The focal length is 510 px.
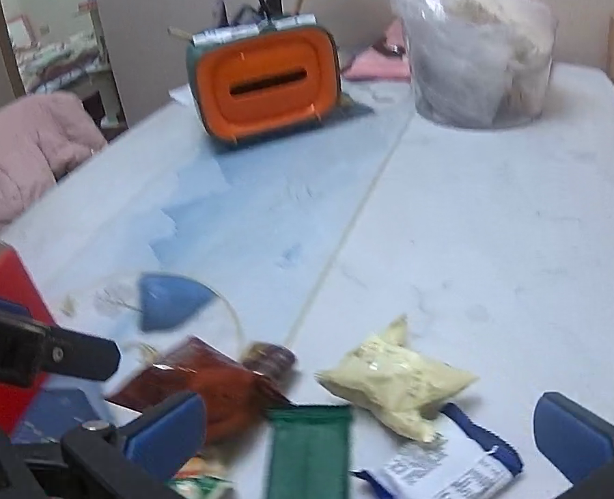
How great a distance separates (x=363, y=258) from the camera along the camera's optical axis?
0.434m

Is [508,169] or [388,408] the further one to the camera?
[508,169]

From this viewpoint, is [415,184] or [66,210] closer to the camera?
[415,184]

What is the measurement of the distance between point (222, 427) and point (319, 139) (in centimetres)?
44.5

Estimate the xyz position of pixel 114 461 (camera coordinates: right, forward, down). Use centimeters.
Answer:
(-3.3, 7.6, 3.5)

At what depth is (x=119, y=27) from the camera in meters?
1.222

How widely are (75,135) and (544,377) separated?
45.32 inches

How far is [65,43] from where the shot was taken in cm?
364.2

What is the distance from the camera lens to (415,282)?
398mm

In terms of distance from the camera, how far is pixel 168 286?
0.448 m

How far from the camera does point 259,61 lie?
604mm

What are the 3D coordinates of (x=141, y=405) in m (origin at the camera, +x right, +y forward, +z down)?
(-0.106, 0.298, 0.095)

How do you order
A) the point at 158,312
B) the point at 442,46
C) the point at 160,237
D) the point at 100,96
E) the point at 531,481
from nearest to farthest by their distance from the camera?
the point at 531,481, the point at 158,312, the point at 160,237, the point at 442,46, the point at 100,96

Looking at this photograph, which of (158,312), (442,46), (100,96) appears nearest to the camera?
(158,312)

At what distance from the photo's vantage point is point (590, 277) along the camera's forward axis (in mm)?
367

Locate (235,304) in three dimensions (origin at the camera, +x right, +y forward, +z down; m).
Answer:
(-0.059, 0.414, 0.044)

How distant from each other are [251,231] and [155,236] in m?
0.108

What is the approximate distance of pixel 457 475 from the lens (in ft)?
0.795

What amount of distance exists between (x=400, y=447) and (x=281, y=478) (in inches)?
2.87

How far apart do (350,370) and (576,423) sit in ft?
0.667

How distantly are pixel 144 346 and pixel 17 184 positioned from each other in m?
0.786

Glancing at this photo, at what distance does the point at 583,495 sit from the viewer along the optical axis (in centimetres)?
6.0
